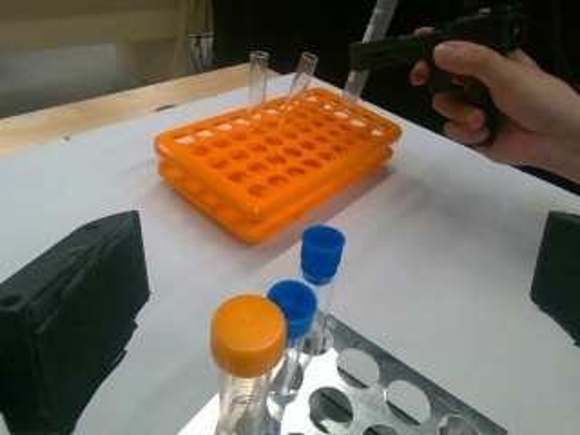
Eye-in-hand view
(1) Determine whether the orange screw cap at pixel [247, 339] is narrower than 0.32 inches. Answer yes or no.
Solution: no
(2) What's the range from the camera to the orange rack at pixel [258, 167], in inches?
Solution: 12.9
